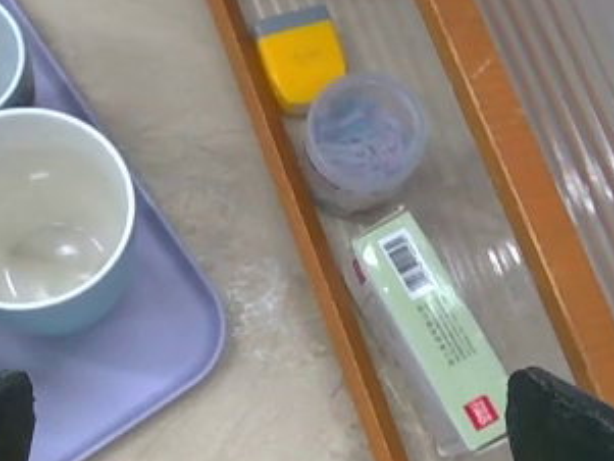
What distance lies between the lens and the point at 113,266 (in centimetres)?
30.5

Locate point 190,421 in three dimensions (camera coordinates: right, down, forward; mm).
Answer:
(-58, 95, 390)

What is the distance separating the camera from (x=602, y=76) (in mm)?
315

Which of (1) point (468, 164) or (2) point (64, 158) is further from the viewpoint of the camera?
(1) point (468, 164)

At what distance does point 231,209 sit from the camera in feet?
1.410

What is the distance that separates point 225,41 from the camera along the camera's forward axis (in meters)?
0.434

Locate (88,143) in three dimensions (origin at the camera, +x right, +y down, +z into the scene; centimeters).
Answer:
(-8.8, -3.5, 32.3)

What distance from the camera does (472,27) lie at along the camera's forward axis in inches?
11.77

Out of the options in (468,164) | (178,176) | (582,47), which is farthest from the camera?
(468,164)

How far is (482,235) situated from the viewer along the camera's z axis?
1.475 ft

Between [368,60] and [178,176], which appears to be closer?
[178,176]

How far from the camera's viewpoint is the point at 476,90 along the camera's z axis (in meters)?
0.290

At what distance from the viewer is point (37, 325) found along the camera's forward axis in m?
0.322

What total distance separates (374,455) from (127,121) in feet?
0.717

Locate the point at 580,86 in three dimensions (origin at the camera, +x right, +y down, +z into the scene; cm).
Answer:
(10.3, -5.4, 31.3)

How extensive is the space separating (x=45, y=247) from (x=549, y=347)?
0.887 feet

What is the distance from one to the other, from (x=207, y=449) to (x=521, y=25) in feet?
0.781

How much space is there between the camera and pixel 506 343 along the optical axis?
432mm

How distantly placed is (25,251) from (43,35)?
0.421 feet

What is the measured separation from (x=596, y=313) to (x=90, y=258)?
24.6 centimetres

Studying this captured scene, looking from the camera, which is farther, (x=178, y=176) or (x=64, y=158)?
(x=178, y=176)

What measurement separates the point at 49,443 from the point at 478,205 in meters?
0.261

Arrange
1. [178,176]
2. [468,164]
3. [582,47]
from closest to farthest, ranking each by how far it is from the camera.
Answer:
[582,47] → [178,176] → [468,164]
